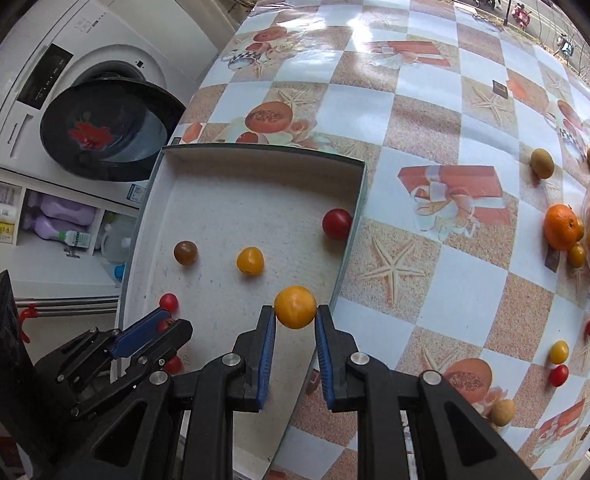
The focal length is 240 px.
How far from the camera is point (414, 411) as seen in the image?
5.8 centimetres

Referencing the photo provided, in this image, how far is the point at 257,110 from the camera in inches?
8.96

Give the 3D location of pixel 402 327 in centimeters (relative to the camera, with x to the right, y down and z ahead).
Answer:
(7.9, 6.3, 15.7)

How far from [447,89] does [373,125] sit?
97 mm

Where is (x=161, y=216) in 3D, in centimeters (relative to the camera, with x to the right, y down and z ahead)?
(-15.0, -2.8, 24.2)

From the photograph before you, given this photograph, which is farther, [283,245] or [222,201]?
[222,201]

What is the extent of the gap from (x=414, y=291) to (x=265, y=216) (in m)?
0.132

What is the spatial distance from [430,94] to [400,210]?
12.7cm

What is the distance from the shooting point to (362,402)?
0.061 metres

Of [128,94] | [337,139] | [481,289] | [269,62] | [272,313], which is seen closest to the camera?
[272,313]

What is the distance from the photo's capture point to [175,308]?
0.684ft

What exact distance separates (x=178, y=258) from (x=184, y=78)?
0.957m

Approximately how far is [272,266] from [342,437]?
0.537 feet

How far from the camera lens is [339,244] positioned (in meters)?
0.179

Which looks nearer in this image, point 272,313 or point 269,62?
point 272,313

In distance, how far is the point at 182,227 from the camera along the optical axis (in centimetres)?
23.0

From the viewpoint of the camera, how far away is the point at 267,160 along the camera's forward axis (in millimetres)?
196

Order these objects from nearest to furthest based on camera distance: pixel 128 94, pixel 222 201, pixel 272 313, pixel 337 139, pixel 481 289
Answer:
pixel 272 313
pixel 481 289
pixel 337 139
pixel 222 201
pixel 128 94

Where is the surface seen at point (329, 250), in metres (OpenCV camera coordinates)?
(0.026, 0.008, 0.181)

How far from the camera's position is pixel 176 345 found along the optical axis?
142mm

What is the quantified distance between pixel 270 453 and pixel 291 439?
0.032 meters

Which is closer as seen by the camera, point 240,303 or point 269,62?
point 240,303

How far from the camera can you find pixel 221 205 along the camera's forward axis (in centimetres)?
21.7
